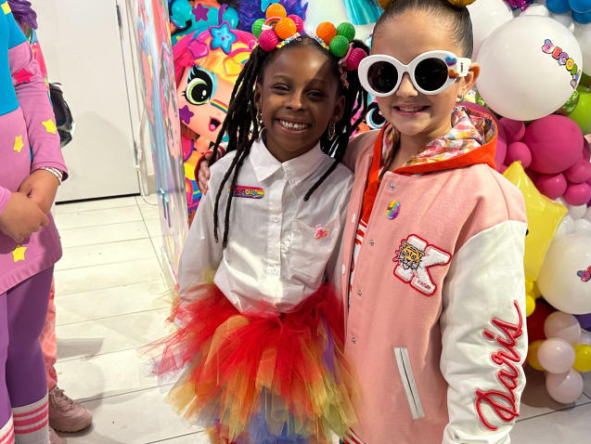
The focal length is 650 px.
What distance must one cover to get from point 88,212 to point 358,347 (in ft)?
11.4

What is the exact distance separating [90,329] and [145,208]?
1633 mm

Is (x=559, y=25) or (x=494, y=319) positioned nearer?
(x=494, y=319)

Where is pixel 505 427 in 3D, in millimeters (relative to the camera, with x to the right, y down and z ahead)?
(329, 322, 992)

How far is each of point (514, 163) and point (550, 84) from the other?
28cm

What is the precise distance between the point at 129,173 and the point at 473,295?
382 cm

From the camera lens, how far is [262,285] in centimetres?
119

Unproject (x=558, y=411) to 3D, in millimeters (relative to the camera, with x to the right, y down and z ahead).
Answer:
(893, 642, 2148)

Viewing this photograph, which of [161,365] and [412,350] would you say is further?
[161,365]

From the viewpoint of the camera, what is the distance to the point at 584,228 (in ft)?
6.60

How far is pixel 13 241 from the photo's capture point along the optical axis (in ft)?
4.72

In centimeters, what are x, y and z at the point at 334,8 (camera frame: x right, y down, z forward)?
(17, -90, 276)

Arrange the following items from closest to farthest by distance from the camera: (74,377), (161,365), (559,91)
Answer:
(161,365) < (559,91) < (74,377)

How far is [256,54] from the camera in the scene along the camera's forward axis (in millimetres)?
1198

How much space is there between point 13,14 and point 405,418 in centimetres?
132

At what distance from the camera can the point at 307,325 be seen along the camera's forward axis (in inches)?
46.7

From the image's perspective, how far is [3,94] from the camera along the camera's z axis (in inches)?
54.5

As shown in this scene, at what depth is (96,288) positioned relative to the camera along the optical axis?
312 cm

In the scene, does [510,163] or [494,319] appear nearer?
[494,319]

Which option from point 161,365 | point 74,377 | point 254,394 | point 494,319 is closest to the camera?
point 494,319

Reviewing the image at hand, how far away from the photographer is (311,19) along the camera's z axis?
2.79 metres

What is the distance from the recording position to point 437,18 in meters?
0.95

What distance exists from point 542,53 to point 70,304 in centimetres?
225
